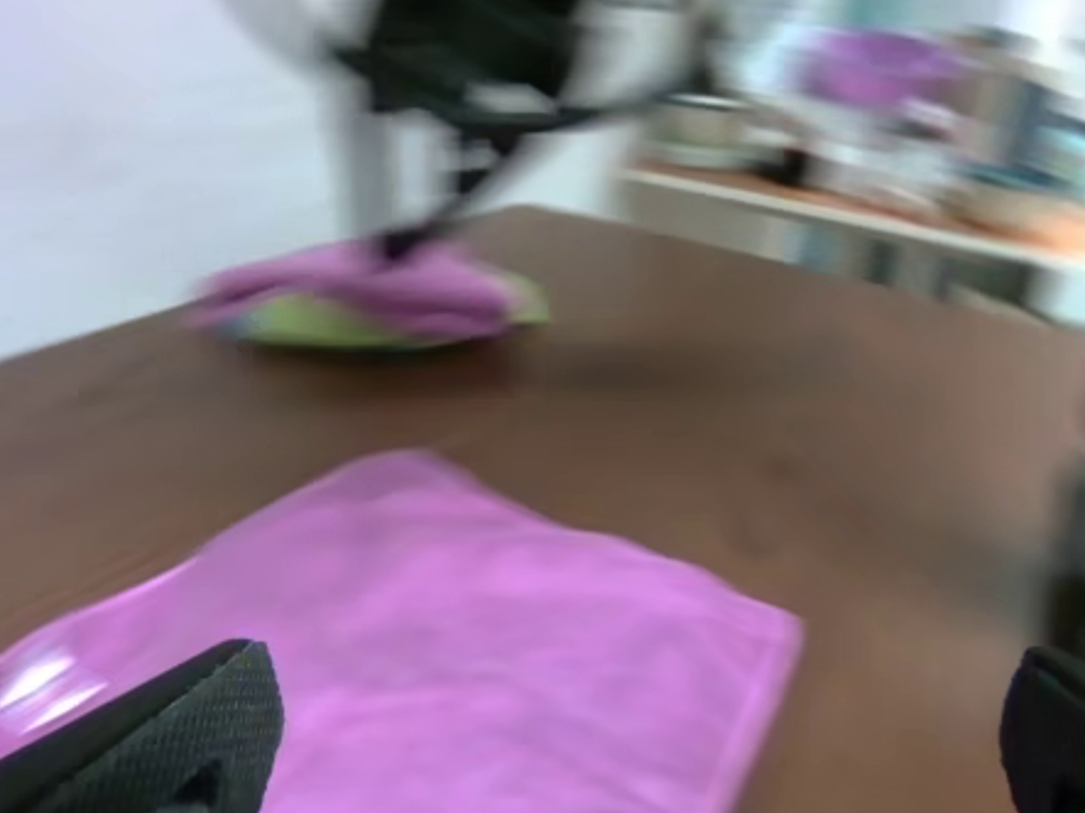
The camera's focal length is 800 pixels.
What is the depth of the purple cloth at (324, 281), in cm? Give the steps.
Real span ≈ 25.9 cm
Edge pixels: (216, 275), (512, 293)
Apparent span = √((512 - 216)² + (293 - 275)²) = 297 px
Depth = focal length · real span / apparent span = 800 · 25.9 / 297 = 69.8 cm
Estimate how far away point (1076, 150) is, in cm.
133.3
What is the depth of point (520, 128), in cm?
25.1
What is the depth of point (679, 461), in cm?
55.5
